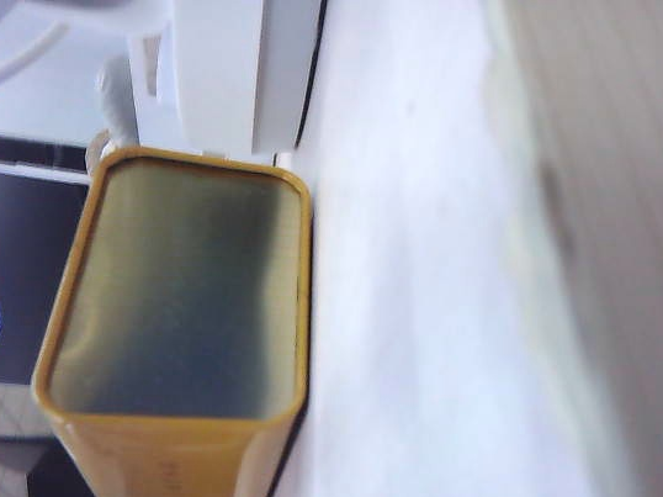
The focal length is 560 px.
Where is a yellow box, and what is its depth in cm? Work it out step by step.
Pixel: (184, 347)
Opposite edges: (47, 328), (307, 365)
Apparent size = √((307 - 47)² + (365 - 328)²) = 263 px
Physical size ≈ 5.9 cm
Distance = focal length · physical size / apparent size = 560 · 5.9 / 263 = 12.6 cm
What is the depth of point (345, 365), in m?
0.102
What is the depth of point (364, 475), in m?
0.082
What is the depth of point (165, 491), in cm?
16.3
